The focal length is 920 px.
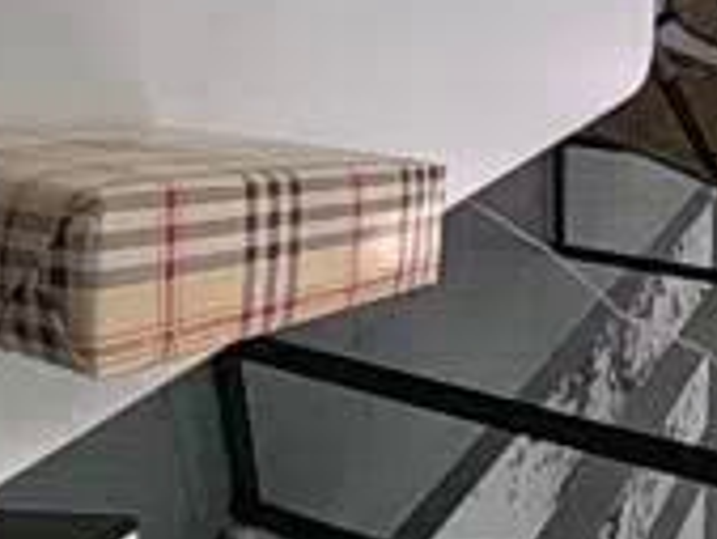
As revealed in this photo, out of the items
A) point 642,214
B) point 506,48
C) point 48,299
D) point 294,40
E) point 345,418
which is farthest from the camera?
point 642,214

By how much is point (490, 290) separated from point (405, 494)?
1.694 feet

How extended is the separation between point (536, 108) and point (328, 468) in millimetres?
1453

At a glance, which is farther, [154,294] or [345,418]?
[345,418]

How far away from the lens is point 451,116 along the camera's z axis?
43.0cm

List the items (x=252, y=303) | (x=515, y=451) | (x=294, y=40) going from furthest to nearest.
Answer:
(x=515, y=451) → (x=294, y=40) → (x=252, y=303)

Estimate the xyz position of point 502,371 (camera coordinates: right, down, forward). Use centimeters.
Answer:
(37.5, 26.4, 239.7)

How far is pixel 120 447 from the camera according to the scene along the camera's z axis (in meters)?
1.424

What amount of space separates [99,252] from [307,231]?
0.163ft

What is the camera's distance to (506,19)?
1.497 feet

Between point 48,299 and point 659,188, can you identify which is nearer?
point 48,299

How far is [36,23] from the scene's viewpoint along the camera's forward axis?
263 millimetres

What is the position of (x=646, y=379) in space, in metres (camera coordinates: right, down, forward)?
(1.045, 0.411, 3.278)

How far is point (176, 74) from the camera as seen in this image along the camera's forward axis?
0.988 feet

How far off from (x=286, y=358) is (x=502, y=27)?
984 mm

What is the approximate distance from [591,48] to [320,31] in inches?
9.80

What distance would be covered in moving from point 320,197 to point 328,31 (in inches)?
6.62

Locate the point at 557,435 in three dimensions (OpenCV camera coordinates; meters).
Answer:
(0.246, 0.205, 1.135)

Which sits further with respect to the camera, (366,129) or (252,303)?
(366,129)

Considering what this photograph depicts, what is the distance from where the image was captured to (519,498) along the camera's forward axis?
2574 millimetres

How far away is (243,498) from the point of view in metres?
1.583

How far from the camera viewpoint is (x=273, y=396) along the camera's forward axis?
5.570 ft

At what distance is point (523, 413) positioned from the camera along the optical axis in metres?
1.167
